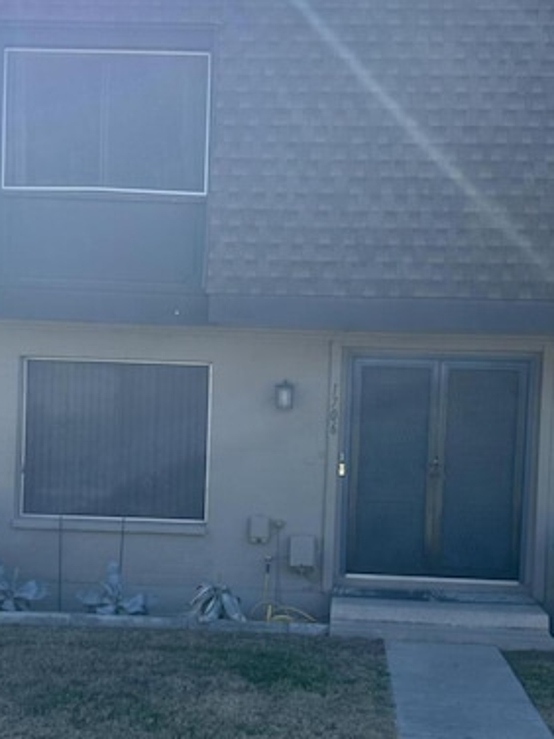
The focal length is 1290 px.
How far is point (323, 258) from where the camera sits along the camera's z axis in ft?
36.9

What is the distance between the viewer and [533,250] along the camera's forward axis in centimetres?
1115

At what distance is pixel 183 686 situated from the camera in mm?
8383

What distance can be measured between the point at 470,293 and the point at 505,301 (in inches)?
12.1

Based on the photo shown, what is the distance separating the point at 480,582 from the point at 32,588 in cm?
405

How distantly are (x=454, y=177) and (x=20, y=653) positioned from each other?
17.8ft

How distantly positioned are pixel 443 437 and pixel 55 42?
5004mm

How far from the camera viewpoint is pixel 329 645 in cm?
998

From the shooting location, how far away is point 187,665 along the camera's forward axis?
9.06m

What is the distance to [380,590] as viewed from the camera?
11.5 metres

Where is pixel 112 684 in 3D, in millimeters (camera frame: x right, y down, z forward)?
(-1079, 2072, 8357)

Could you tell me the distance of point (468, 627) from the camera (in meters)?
10.4

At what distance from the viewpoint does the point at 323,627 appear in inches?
416

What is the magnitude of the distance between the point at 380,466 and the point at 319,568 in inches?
43.1

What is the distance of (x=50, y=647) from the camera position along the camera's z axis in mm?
9553

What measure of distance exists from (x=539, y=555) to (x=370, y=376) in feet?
7.33

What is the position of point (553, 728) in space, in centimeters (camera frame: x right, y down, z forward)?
(170, 221, 780)

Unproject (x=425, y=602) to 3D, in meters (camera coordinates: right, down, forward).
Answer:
(1.27, 2.00, 10.96)

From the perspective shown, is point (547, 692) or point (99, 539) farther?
point (99, 539)

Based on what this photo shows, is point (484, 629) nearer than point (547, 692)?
No
